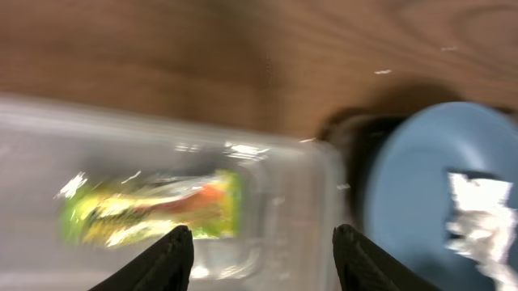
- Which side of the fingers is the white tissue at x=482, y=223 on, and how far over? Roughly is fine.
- To line the gripper up with the white tissue at x=482, y=223, it needs to move 23 cm right.
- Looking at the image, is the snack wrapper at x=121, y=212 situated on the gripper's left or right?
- With the gripper as reference, the snack wrapper at x=121, y=212 sits to the left.
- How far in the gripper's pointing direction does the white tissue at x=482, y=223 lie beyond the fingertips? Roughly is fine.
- The approach depth from the fingertips to the white tissue at x=482, y=223 is about 14 cm.
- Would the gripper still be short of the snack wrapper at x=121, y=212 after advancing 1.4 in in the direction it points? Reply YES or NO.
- YES
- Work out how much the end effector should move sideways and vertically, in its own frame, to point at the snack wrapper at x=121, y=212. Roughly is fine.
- The alignment correction needed for the snack wrapper at x=121, y=212 in gripper coordinates is 10 cm left and 5 cm down.
